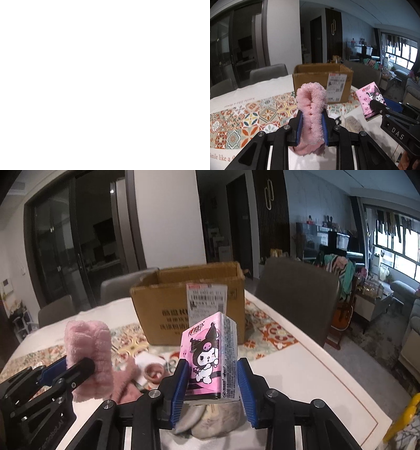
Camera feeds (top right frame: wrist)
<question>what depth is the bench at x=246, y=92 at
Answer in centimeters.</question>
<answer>48.9 cm.</answer>
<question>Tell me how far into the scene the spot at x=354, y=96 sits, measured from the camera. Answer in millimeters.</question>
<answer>419 mm.</answer>
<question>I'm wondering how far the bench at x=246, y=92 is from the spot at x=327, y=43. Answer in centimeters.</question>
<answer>255.9 cm.</answer>
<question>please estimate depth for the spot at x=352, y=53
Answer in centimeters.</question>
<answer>296.7 cm.</answer>
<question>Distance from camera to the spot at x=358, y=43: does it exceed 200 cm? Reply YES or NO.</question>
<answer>YES.</answer>
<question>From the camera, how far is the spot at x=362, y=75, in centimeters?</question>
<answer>52.7 cm.</answer>
